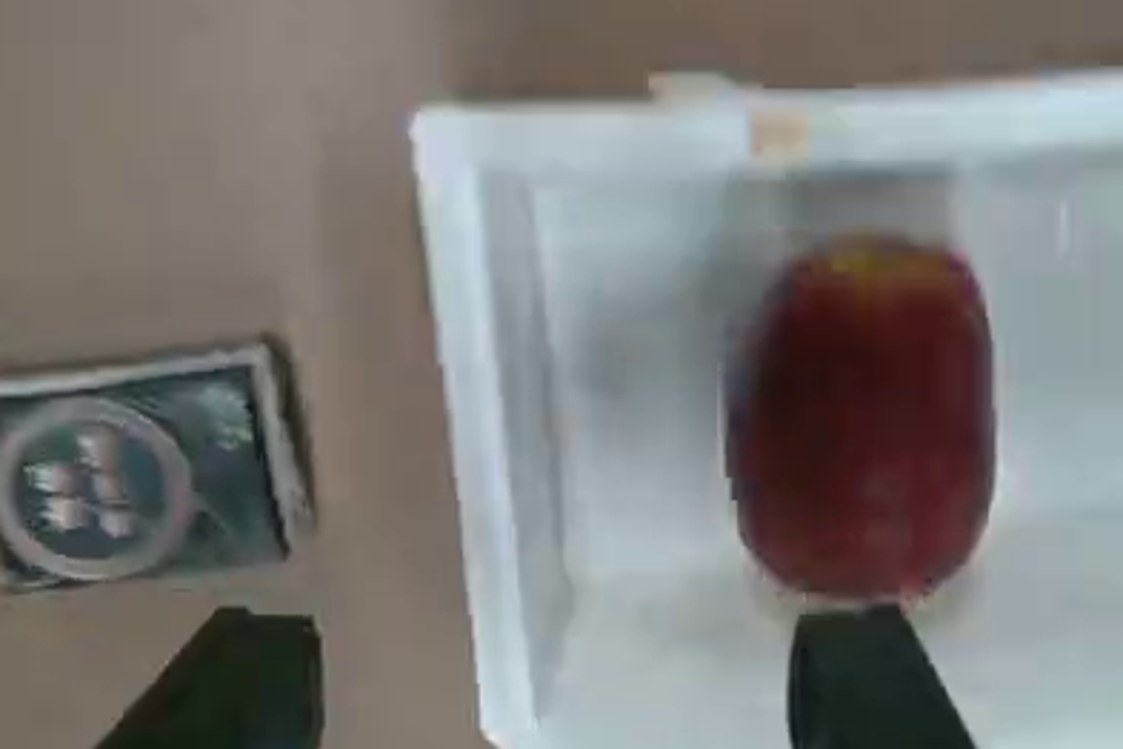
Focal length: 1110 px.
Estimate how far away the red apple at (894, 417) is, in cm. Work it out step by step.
True size: about 6.2 cm
Edge pixels: (727, 417), (992, 417)
Size in the image = 992 - 727 = 265 px
Distance from the camera = focal length * true size / size in the image = 1110 * 6.2 / 265 = 26.0 cm
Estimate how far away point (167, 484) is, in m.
0.28
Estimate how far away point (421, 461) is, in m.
0.31
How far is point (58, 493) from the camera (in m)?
0.27
